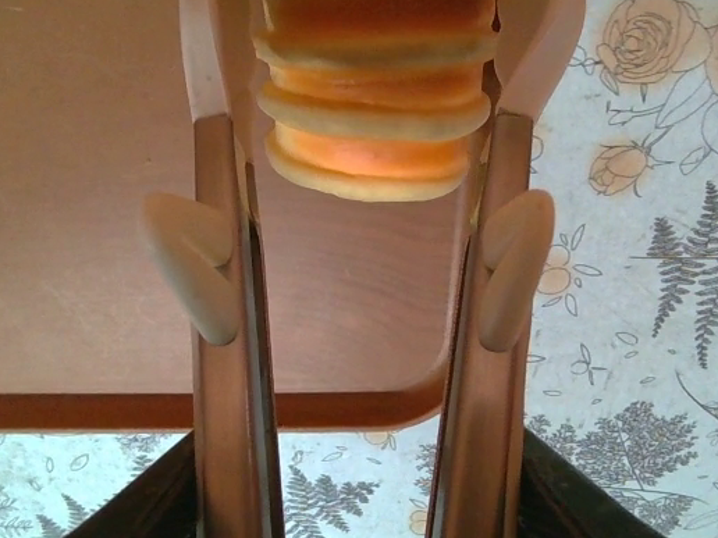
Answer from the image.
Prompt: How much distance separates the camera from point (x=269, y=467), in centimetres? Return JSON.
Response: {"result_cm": 7.5}

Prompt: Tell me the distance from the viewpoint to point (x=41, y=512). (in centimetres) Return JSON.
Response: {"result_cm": 23.9}

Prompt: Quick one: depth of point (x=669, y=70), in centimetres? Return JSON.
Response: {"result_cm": 16.8}

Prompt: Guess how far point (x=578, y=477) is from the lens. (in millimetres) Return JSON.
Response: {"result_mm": 71}

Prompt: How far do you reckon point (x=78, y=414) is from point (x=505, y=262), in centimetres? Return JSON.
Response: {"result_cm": 19.3}

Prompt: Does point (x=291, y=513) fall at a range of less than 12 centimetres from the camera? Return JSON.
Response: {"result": false}

